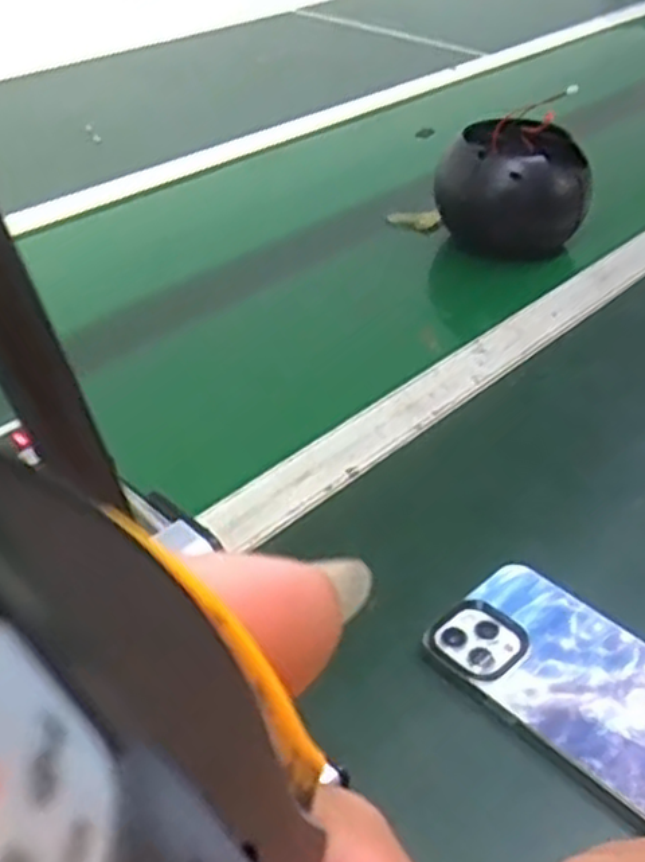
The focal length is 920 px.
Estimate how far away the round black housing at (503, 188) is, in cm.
76.4
